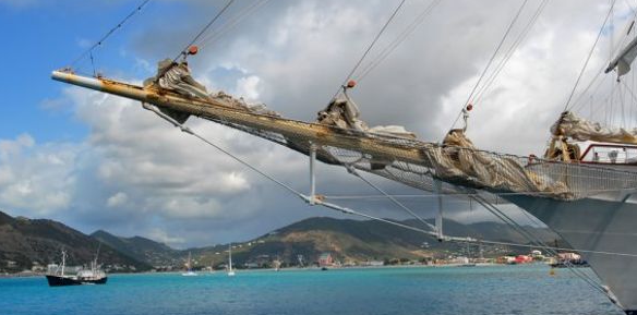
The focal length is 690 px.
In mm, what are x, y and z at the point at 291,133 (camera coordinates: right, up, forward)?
(-625, 561, 16153)

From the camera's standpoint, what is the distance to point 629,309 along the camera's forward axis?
1878 cm

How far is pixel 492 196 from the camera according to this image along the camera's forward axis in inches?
706

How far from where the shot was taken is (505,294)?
68.5 m

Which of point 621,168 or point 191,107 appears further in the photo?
point 621,168

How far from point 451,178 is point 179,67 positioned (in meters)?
7.16

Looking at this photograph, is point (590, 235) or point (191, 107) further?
point (590, 235)

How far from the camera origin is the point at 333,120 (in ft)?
53.8

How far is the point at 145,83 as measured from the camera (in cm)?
1559

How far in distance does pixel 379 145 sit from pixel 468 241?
314 cm

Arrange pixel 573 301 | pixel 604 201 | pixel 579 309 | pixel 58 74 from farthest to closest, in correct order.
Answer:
pixel 573 301 → pixel 579 309 → pixel 604 201 → pixel 58 74

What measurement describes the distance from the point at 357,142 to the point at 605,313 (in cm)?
3042

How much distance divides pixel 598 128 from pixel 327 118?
26.6ft

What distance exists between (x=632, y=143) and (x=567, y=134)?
1869 mm

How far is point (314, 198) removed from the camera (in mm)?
15431

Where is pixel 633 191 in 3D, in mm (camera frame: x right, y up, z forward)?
(8306, -892, 18278)

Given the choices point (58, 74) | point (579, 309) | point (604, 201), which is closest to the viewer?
point (58, 74)

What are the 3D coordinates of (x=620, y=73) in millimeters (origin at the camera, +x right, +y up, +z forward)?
(10735, 2990, 24639)

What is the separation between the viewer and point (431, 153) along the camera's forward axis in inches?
670

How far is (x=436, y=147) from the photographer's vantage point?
671 inches

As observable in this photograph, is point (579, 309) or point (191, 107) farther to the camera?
point (579, 309)

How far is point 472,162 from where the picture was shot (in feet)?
56.6

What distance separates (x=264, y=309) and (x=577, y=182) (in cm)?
4238
